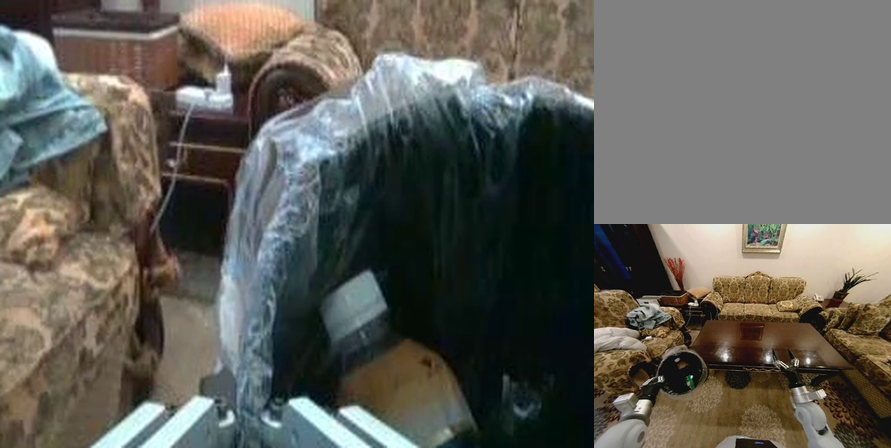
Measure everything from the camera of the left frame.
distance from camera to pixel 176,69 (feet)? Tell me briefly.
Approximately 7.3 feet.
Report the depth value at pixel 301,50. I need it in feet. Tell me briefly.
Its depth is about 6.4 feet.
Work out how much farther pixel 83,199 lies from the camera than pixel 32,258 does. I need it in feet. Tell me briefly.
I'd say 0.6 feet.
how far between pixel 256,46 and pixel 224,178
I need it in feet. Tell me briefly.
About 1.4 feet, straight-line.
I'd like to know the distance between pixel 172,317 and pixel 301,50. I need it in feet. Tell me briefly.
Looks like 2.7 feet.
